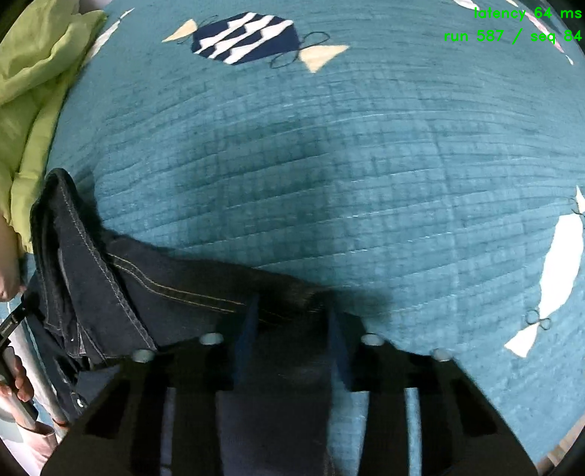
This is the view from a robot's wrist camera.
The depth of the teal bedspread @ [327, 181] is 0.123 m.
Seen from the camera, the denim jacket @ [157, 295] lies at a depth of 0.130 m.
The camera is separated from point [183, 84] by 0.138 m.
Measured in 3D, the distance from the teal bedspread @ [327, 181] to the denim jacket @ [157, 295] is 0.127 m.
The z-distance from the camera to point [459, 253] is 0.111 m.
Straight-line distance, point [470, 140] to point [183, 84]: 0.211 m.
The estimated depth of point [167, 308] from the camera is 0.128 m.
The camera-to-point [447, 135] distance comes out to 0.111 m.
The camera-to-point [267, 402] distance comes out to 0.113 m.
